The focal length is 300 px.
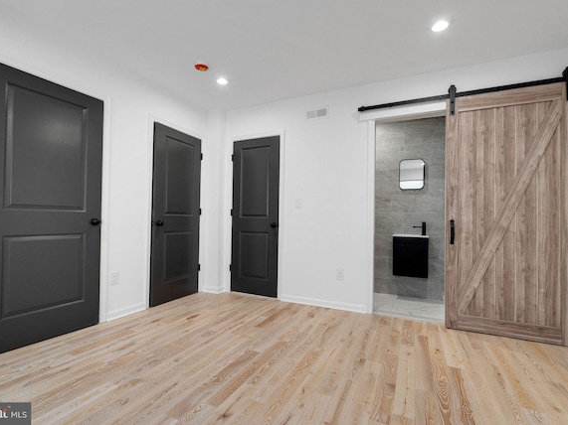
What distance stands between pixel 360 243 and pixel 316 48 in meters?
2.03

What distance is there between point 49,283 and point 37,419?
4.28 ft

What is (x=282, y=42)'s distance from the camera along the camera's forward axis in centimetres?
262

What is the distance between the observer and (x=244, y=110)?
4193 mm

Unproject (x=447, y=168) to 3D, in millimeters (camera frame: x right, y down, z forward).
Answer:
(1609, -436, 2990)

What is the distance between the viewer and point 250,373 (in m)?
1.97

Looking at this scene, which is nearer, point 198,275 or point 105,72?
point 105,72

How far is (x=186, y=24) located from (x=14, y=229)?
205 centimetres

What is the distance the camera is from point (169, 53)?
2783 millimetres

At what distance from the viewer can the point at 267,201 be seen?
13.0 feet

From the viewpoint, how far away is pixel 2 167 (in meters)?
2.15

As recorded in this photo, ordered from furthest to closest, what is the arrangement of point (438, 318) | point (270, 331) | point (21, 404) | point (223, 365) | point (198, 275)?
point (198, 275) > point (438, 318) > point (270, 331) > point (223, 365) > point (21, 404)

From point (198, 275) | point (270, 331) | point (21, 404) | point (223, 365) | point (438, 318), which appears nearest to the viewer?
point (21, 404)

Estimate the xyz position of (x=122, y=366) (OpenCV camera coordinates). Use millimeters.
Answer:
(-1091, 1046, 2022)

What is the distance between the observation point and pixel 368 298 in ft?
10.9

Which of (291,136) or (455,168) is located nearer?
(455,168)

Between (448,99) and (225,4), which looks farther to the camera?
(448,99)

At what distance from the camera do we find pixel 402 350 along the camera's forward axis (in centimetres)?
239

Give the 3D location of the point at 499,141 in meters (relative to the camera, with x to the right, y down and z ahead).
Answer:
(1.98, -0.65, 2.79)

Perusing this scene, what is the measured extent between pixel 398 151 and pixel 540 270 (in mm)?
2275

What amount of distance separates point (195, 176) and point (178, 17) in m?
2.05

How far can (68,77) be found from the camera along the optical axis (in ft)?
8.46

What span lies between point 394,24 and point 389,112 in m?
1.03
